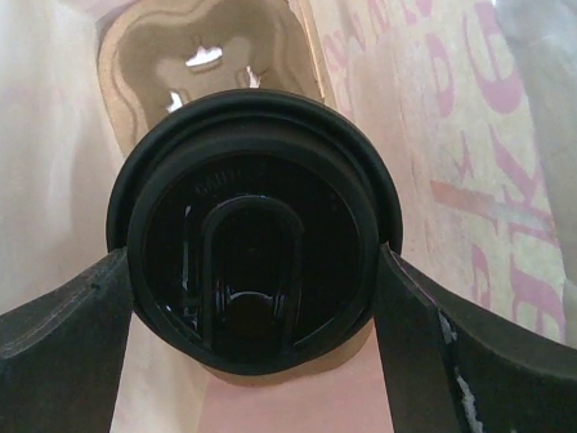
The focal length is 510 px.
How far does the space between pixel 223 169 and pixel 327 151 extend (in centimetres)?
2.8

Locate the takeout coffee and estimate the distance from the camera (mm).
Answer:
(251, 230), 139 mm

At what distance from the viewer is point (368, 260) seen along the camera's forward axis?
140 millimetres

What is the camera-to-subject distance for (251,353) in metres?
0.14

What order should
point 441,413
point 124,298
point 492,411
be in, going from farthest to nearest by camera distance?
point 124,298, point 441,413, point 492,411

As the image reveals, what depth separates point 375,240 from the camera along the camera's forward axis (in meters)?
0.14

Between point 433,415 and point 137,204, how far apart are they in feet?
0.28

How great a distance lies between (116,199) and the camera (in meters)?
0.14

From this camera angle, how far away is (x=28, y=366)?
0.257 ft

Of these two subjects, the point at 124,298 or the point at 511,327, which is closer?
the point at 511,327

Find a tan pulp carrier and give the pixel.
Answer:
(143, 49)

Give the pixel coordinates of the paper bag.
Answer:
[452,76]

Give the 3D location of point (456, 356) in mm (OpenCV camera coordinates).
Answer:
(29, 24, 89)

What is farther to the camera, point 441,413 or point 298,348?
point 298,348

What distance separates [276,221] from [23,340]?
0.237 ft

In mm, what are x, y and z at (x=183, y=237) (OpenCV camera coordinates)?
(-29, 6, 138)

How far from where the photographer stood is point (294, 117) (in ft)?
0.45

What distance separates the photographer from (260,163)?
0.439ft

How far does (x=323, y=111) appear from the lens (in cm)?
13.8
